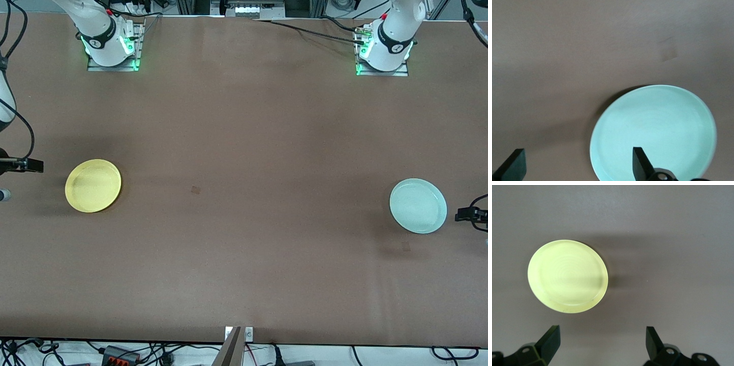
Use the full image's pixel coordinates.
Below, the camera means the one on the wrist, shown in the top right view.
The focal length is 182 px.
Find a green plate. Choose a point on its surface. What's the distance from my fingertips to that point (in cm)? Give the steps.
Where the fingertips would meet: at (579, 151), depth ≈ 16.4 cm
Green plate: at (660, 130), depth ≈ 27.2 cm
Ahead = object depth − fingertip depth = 27.2 − 16.4 = 10.8 cm
Right of the fingertips ≈ 11.5 cm
Down from the fingertips ≈ 0.9 cm
Straight-line distance = √(ahead² + right² + down²) = √(10.8² + 11.5² + 0.9²) = 15.8 cm
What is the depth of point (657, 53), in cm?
24.9
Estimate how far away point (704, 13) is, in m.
0.244
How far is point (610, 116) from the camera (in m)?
0.259
